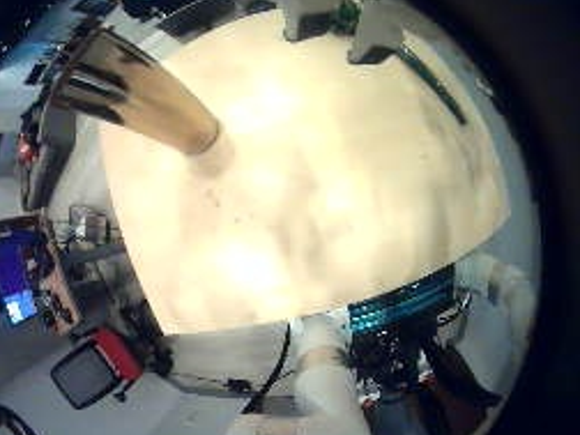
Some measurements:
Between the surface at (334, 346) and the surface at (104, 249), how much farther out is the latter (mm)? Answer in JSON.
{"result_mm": 317}
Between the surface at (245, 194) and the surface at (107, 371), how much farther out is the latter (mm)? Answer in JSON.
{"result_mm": 118}
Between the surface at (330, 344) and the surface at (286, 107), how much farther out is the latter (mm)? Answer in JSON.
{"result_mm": 68}
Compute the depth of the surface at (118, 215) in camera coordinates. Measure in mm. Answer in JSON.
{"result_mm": 320}
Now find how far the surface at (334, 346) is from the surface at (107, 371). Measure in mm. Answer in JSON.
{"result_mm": 1739}
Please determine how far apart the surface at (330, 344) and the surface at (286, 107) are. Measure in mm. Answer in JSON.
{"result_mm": 435}
